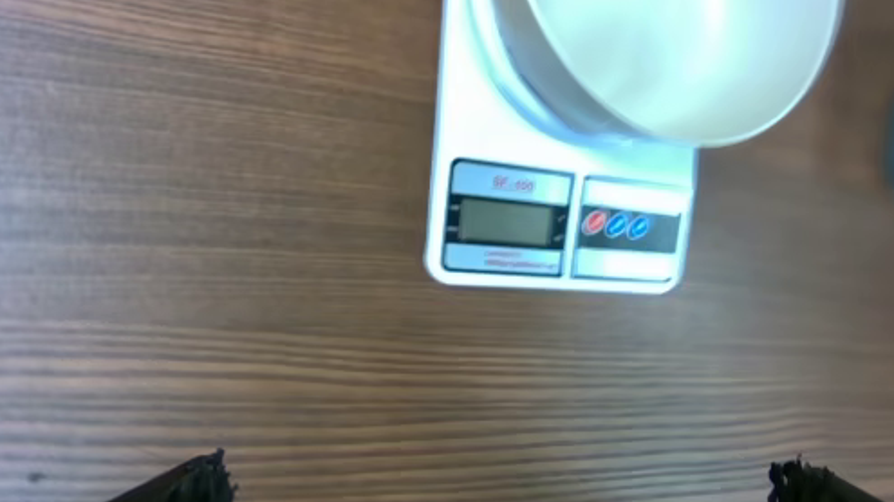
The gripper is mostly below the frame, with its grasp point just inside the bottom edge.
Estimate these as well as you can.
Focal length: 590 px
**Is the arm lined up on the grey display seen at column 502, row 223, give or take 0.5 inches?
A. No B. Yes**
A

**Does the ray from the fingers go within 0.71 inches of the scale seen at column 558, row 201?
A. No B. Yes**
A

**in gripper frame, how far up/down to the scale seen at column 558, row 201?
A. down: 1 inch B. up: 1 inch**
A

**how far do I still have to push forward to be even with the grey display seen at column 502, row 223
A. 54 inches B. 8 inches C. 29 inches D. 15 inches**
B

